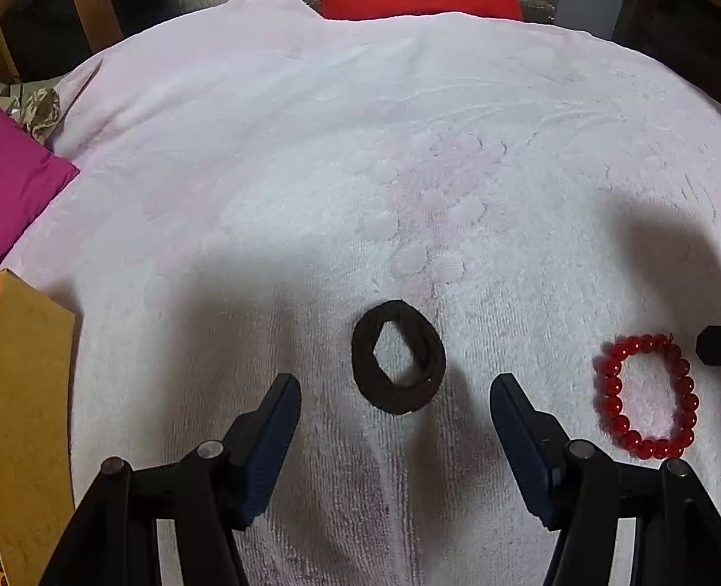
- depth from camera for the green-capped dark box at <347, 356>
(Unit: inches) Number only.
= Not in frame.
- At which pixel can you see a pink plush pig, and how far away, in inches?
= Not in view.
